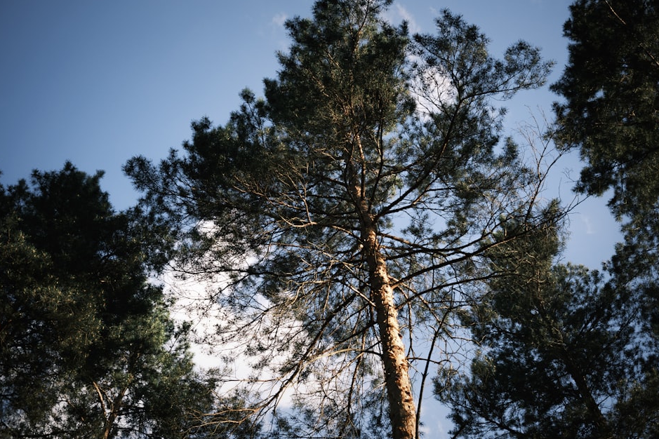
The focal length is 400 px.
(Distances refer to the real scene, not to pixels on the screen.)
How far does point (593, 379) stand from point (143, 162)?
952 centimetres

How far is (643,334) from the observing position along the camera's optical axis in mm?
7799

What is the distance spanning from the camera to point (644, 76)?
549 centimetres

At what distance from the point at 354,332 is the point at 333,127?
280cm

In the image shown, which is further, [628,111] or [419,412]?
[628,111]

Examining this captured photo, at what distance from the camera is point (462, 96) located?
178 inches

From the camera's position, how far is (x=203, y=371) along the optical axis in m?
4.92

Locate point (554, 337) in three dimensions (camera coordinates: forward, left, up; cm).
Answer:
(809, -460, -242)

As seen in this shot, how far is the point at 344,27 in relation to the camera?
647 cm

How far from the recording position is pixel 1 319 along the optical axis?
6.36 meters

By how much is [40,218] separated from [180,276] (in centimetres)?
398

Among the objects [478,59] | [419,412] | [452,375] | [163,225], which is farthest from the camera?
[163,225]

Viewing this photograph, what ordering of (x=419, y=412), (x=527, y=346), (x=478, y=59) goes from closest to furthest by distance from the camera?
(x=419, y=412), (x=478, y=59), (x=527, y=346)

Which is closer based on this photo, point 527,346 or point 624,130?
point 624,130

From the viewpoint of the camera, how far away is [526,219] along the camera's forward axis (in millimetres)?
4049

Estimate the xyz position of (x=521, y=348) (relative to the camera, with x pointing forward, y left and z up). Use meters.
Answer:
(9.14, -4.43, -2.97)

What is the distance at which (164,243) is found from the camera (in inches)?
269

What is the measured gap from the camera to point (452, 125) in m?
4.28

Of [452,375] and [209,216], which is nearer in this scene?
[452,375]

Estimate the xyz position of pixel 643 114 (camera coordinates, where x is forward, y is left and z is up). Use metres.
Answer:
(5.55, -4.43, 1.48)

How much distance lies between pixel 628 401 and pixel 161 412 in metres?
6.84

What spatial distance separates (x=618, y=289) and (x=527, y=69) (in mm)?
4339

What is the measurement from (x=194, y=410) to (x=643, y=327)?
841 centimetres
